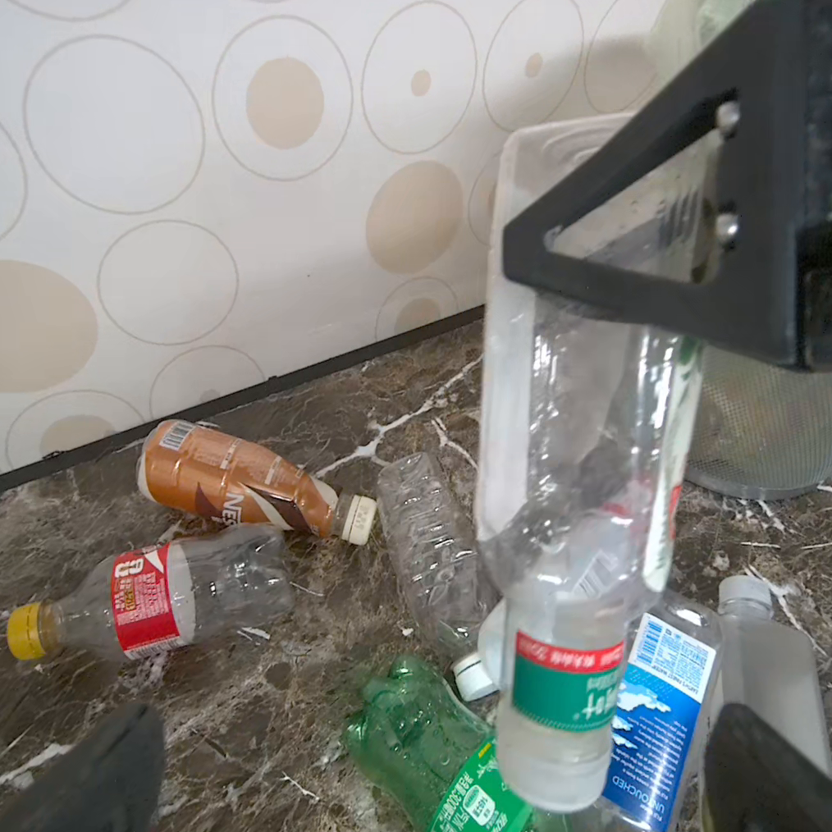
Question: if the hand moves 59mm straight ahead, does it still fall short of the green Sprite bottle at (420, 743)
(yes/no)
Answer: yes

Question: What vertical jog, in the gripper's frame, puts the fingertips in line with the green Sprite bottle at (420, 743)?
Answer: down by 178mm

